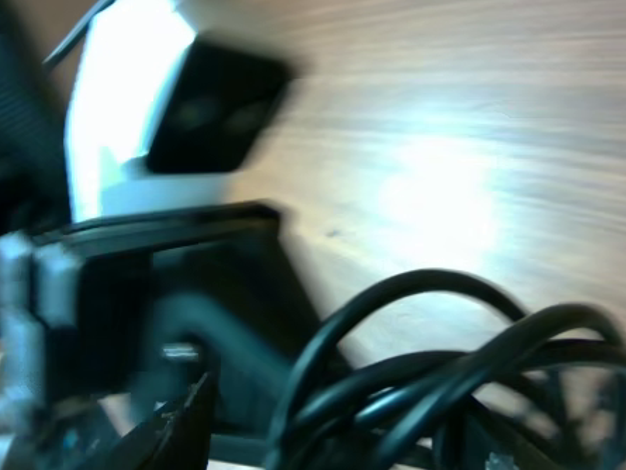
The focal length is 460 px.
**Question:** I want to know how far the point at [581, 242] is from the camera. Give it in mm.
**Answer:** 326 mm, roughly.

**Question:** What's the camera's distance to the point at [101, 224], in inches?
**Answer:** The camera is 5.1 in from the point at [101, 224].

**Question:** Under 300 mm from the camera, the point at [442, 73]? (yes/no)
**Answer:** No

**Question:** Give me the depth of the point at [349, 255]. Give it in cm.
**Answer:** 48.0 cm.

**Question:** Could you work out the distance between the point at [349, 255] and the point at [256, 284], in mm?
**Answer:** Best guess: 353 mm.

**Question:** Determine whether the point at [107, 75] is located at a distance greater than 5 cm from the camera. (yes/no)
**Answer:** Yes

